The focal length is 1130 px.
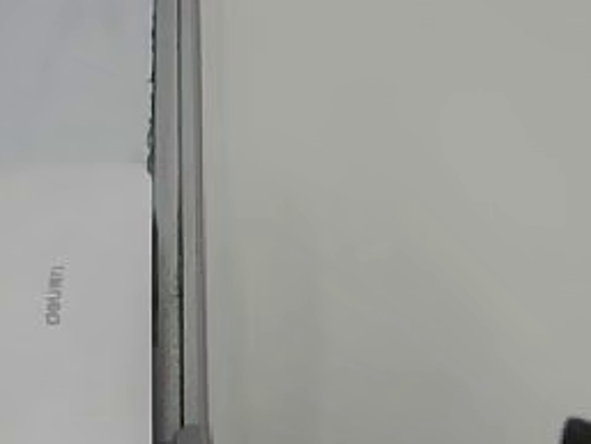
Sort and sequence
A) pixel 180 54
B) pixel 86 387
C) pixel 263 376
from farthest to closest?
pixel 180 54, pixel 263 376, pixel 86 387

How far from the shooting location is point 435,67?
48.6cm

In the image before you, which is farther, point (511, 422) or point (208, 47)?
point (208, 47)

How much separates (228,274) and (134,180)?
0.049 m

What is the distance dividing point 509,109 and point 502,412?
0.474ft

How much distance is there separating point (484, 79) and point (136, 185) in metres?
0.165

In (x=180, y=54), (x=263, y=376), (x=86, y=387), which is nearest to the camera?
(x=86, y=387)

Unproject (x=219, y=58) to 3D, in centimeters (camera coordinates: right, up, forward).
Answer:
(-3.3, 7.1, 49.1)

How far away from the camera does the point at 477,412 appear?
1.239ft

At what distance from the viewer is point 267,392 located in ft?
1.258

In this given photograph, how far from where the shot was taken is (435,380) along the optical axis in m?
0.386

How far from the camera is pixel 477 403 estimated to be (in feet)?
1.247

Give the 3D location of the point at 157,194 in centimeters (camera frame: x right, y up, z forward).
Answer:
(-5.2, 1.0, 42.3)

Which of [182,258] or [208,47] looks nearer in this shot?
[182,258]

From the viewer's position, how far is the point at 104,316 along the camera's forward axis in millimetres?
360

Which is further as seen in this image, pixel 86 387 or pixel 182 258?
pixel 182 258

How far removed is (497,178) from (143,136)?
14.0 centimetres

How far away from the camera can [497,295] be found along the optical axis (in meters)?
0.409

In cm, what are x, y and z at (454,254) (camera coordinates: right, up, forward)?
(5.9, -1.2, 42.1)

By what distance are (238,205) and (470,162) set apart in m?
0.094

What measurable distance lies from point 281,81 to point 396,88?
4.9cm

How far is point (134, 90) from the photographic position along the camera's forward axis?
459mm

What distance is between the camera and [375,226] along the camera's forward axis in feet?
1.409
